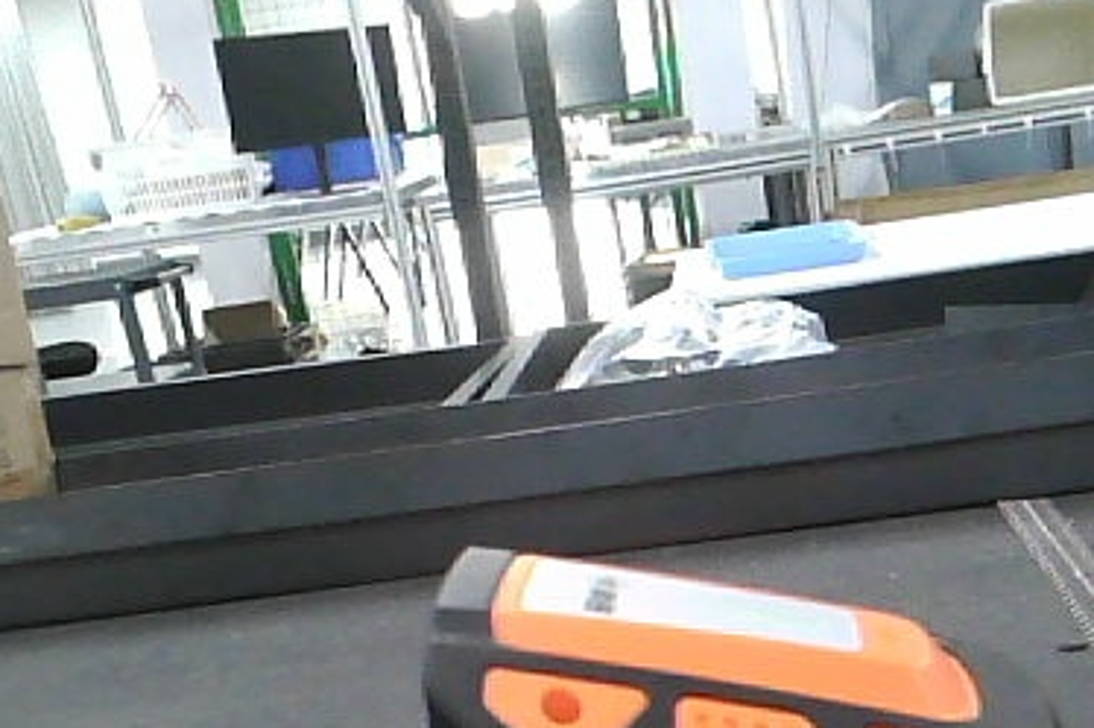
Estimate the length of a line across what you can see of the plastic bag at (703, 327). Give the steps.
True size: about 25.7 cm
Endpoints: (586, 345), (812, 312)
Apparent size = sqrt((812 - 586)^2 + (345 - 312)^2) = 228 px
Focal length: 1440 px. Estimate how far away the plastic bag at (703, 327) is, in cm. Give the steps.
Depth = focal length * true size / apparent size = 1440 * 25.7 / 228 = 162.3 cm
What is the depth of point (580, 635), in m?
0.220
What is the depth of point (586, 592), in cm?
23.0
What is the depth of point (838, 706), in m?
0.220
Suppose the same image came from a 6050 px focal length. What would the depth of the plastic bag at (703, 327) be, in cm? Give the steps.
Depth = focal length * true size / apparent size = 6050 * 25.7 / 228 = 682.0 cm
